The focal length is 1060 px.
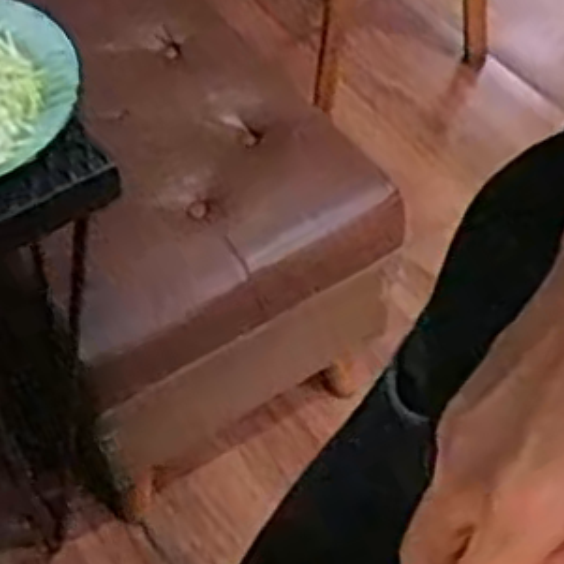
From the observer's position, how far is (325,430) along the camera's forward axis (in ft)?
4.89

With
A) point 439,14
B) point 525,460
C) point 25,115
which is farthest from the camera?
point 439,14

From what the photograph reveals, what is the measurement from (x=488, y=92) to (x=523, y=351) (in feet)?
5.42

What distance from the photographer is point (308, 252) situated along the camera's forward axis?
1159 millimetres

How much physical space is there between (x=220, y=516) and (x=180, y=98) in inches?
22.32

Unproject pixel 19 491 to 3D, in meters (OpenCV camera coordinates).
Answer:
(-0.333, 0.266, 1.326)

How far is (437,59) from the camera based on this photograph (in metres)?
1.95

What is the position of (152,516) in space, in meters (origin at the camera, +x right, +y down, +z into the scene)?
(-0.171, 0.307, 1.390)

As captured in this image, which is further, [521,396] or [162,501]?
[162,501]

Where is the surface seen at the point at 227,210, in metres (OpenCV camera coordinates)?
(-0.060, -0.078, 1.152)

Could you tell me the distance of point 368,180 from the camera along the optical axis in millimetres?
1196

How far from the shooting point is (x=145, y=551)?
1.38 m

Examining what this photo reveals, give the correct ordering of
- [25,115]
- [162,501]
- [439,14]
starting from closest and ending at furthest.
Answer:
1. [25,115]
2. [162,501]
3. [439,14]

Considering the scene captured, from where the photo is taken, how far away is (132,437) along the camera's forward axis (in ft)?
3.86

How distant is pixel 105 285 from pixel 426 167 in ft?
2.75

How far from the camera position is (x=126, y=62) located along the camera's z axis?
1240 mm

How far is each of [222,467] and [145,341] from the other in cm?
39.6

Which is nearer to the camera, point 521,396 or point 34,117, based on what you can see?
point 521,396

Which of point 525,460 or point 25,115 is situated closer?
point 525,460

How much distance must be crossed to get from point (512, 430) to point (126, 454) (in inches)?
36.62

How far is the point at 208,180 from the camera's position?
117.5 centimetres

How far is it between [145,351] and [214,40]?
19.11 inches

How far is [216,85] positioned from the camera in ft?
4.17
